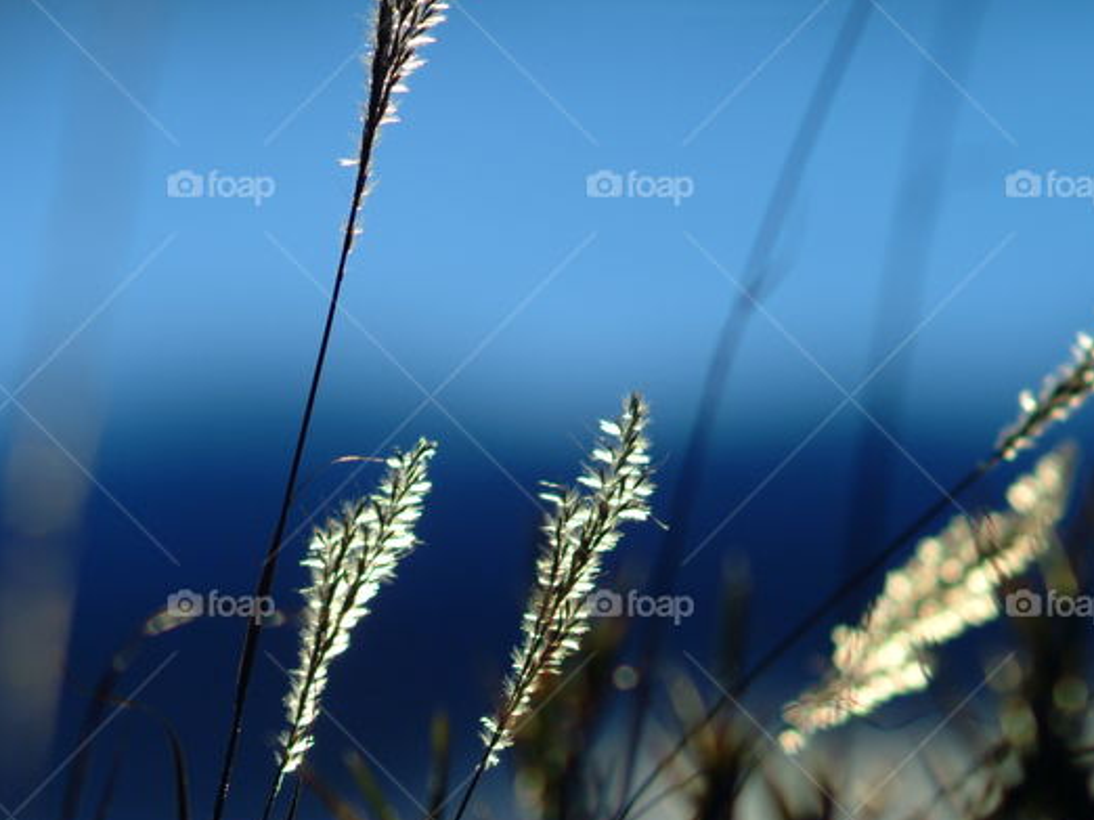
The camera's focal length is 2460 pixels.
the white glowing grass tip at (573,567) tip-to-tip length ... 6.3 centimetres
